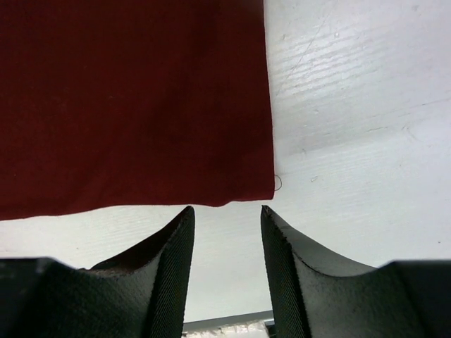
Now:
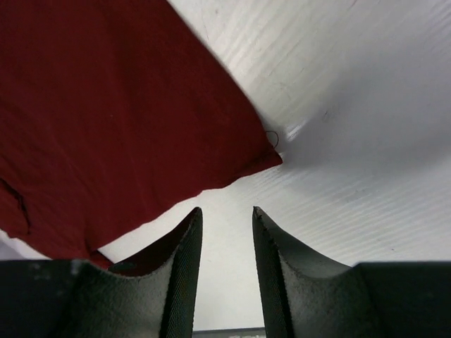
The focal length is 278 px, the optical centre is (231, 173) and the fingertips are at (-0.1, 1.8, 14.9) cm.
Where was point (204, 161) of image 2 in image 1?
[202, 179]
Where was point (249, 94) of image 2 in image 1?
[276, 145]
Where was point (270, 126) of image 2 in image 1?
[278, 172]
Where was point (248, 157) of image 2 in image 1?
[248, 187]
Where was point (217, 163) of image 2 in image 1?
[216, 184]
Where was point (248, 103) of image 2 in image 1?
[272, 151]
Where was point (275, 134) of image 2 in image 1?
[280, 181]
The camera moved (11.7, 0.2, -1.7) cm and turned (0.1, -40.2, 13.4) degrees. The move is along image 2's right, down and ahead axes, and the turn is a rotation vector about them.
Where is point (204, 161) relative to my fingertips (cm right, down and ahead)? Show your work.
In image 1: (202, 179)
Lens distortion: small
Without the rotation = (202, 179) rotated by (-0.1, 40.2, -13.4) degrees = (421, 162)
Parallax in x = 421 - 204 = 217 px
Pixels from centre = 421 - 231 = 190 px
Depth = (focal length * move right - pixels from centre * move ahead) / parallax = (278 * 11.7 - 190 * (-1.7)) / 217 = (3252.6 - (-323)) / 217 = 3575.6 / 217 = 16.5 cm
Right of the camera = (x - centre x) * depth / focal length = (204 - 231) * 16.5 / 278 = -1.6 cm
Down from the camera = (y - centre y) * depth / focal length = (161 - 173) * 16.5 / 278 = -0.7 cm
Offset = (right, down, depth) - fingertips = (-1.6, -0.7, 16.5) - (-0.1, 1.8, 14.9) = (-1.5, -2.5, 1.6) cm
Between the fingers? no
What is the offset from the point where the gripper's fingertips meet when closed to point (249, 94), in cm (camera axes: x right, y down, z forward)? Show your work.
In image 1: (276, 145)
Lens distortion: small
Without the rotation = (276, 145) rotated by (-0.1, 40.2, -13.4) degrees = (537, 86)
Parallax in x = 537 - 249 = 288 px
Pixels from centre = 537 - 231 = 306 px
Depth = (focal length * move right - pixels from centre * move ahead) / parallax = (278 * 11.7 - 306 * (-1.7)) / 288 = (3252.6 - (-520.2)) / 288 = 3772.8 / 288 = 13.1 cm
Right of the camera = (x - centre x) * depth / focal length = (249 - 231) * 13.1 / 278 = 0.8 cm
Down from the camera = (y - centre y) * depth / focal length = (94 - 173) * 13.1 / 278 = -3.7 cm
Offset = (right, down, depth) - fingertips = (0.8, -3.7, 13.1) - (-0.1, 1.8, 14.9) = (0.9, -5.5, -1.8) cm
Between the fingers? no
